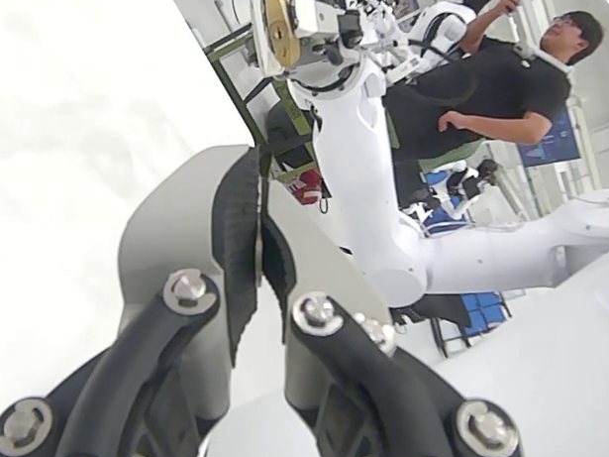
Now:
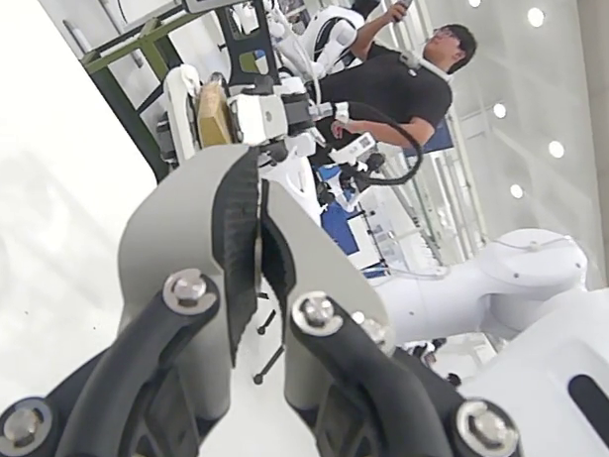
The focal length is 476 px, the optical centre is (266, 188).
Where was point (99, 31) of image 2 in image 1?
[213, 30]
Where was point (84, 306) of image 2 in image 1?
hidden
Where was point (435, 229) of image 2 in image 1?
hidden
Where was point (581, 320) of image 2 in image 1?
out of view
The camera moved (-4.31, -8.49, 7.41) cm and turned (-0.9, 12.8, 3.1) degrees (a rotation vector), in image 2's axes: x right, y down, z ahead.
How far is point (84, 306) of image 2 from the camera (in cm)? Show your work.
Match in image 1: hidden, so can't triangulate
Estimated depth ≈ 48.3 cm
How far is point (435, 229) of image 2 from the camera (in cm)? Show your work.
Match in image 1: hidden, so can't triangulate
Estimated depth ≈ 605.7 cm
